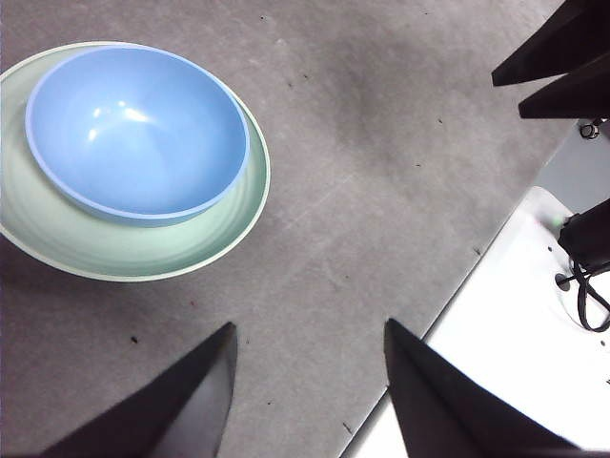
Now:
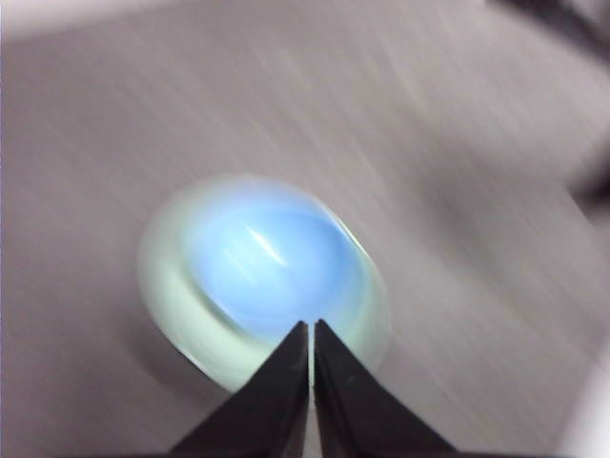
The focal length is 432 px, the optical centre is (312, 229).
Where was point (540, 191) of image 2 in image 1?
[453, 79]
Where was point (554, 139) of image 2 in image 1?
[472, 23]
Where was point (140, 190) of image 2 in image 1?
out of view
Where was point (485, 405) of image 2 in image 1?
[376, 297]
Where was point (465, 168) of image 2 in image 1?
[381, 43]
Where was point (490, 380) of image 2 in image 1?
[383, 272]
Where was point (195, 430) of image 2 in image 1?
on the gripper
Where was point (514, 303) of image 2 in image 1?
[414, 196]
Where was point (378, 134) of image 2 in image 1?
out of view
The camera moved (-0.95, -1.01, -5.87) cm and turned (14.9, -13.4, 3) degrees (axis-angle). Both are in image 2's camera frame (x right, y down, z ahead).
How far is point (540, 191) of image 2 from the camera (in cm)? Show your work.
Match in image 1: (453, 79)
Lens distortion: small
With the camera's turn undone = (453, 79) rotated by (-14.9, 13.4, -3) degrees = (558, 178)
Shift in x = 558 - 540 = 18 px
Pixels from centre = 558 - 312 = 246 px
Depth = (focal length * move right - pixels from centre * move ahead) / shift = (432 * (-0.95) - 246 * (-5.87)) / 18 = (-410.4 - (-1444.02)) / 18 = 1033.62 / 18 = 57.4 cm
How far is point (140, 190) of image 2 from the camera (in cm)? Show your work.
Match in image 1: out of view, so can't triangulate
Estimated depth ~ 47.5 cm
